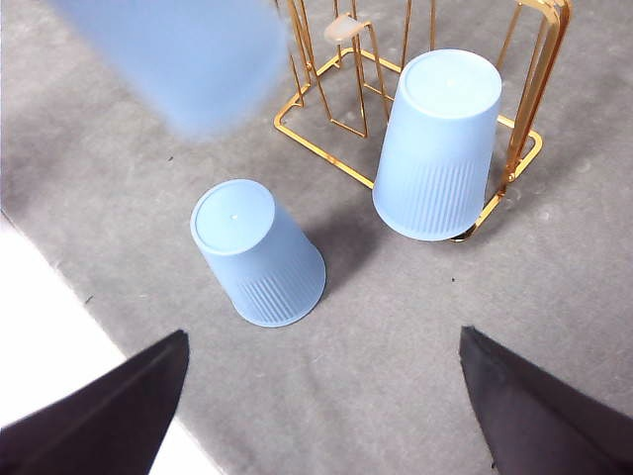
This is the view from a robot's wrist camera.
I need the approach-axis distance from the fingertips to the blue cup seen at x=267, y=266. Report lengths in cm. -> 16.0 centimeters
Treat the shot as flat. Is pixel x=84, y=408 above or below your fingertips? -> below
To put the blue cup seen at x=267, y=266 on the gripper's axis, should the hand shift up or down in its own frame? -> down
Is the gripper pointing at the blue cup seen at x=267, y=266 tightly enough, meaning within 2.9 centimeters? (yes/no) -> no
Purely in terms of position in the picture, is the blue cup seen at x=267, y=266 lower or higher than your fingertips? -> higher
